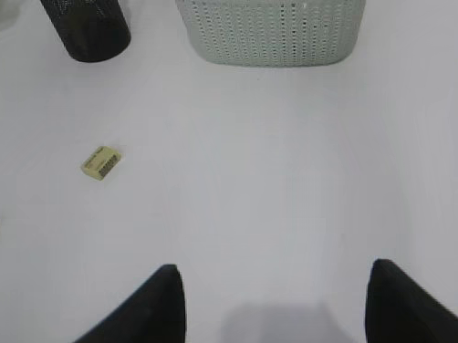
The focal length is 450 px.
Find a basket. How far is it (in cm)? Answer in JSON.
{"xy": [237, 32], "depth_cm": 46.1}
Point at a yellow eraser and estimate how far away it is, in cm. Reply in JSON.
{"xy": [106, 157], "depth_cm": 42.4}
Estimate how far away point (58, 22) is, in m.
0.492
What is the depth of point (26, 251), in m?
0.385
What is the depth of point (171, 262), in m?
0.369
